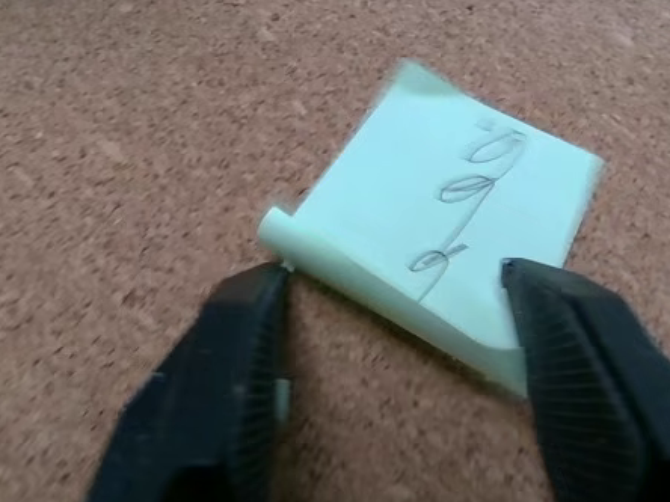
What's the z-distance of the surface at (x=213, y=168) from the camera?
[A] 1.6cm [B] 12.0cm [C] 6.1cm [D] 3.1cm
-> B
Using depth, how far is the surface at (x=433, y=220) from the surface at (x=302, y=397)?
[A] 1.2cm [B] 2.3cm [C] 0.6cm [D] 4.5cm
-> D
What depth would a depth sensor at the camera report for the surface at (x=433, y=220)?
[A] 24.7cm [B] 12.0cm [C] 50.9cm [D] 5.8cm
-> B
Guess how far the surface at (x=666, y=321) is from the lens.
[A] 11.1cm [B] 22.1cm
-> A
How far away does the surface at (x=92, y=214) sit from the point where this was shot?
[A] 11.2cm [B] 6.4cm [C] 2.1cm [D] 3.6cm
-> A
